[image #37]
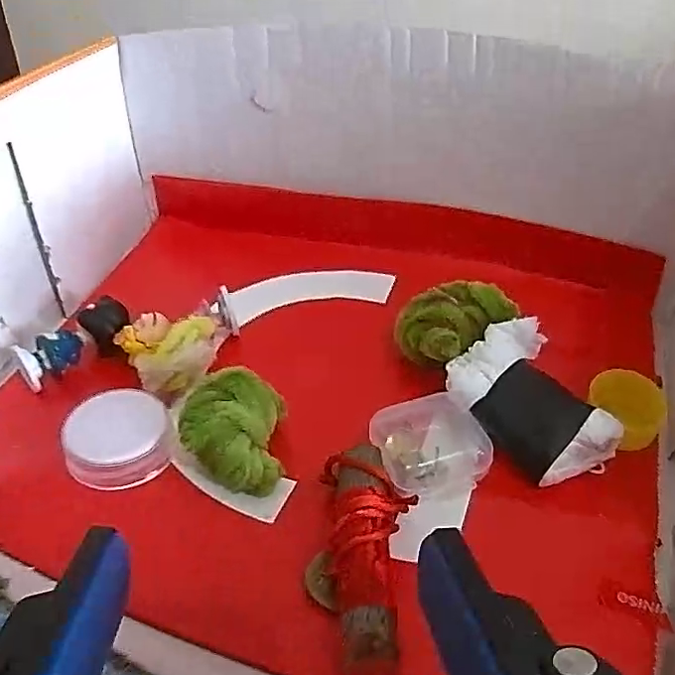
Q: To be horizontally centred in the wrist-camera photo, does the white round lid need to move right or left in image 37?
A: right
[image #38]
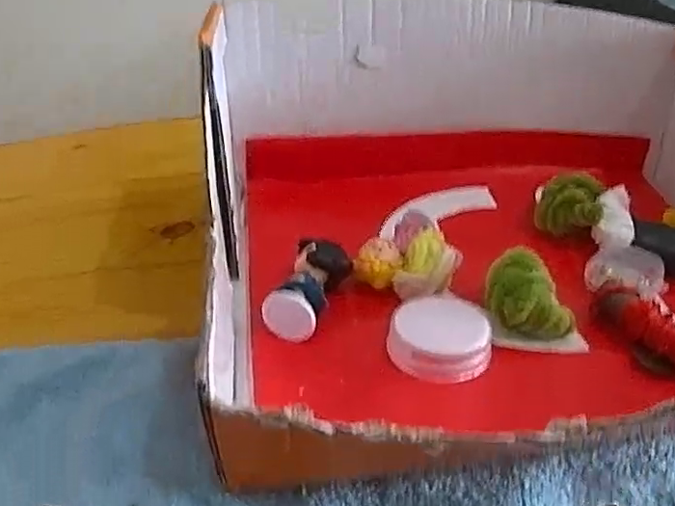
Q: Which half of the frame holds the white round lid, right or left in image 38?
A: right
